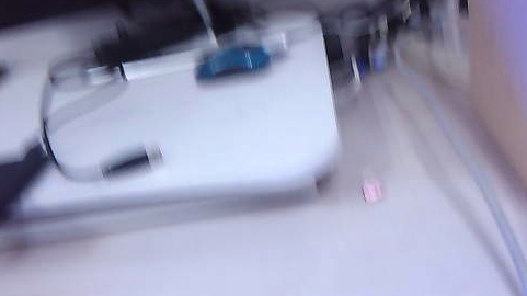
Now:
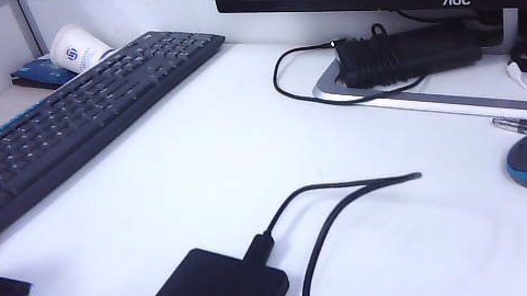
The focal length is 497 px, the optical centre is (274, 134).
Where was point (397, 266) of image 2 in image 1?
[245, 103]
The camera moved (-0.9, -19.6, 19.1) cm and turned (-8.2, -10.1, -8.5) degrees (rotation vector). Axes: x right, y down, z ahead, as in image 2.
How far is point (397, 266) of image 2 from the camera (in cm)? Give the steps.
In image 1: (245, 103)
Lens distortion: small
Without the rotation = (245, 103) rotated by (8.2, 10.1, 8.5) degrees = (343, 33)
Shift in y = 33 - 266 = -233 px
Pixels from centre = 33 - 134 = -101 px
Depth = (focal length * move down - pixels from centre * move ahead) / shift = (497 * (-19.6) - (-101) * 19.1) / (-233) = (-9741.2 - (-1929.1)) / (-233) = -7812.1 / (-233) = 33.5 cm
